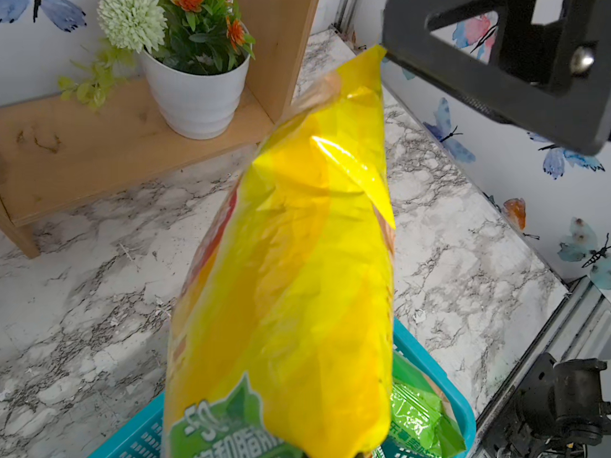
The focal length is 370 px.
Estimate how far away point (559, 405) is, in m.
0.465
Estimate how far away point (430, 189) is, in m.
0.715
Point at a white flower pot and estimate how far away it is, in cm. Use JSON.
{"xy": [199, 100], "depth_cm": 43.0}
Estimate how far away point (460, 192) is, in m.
0.739
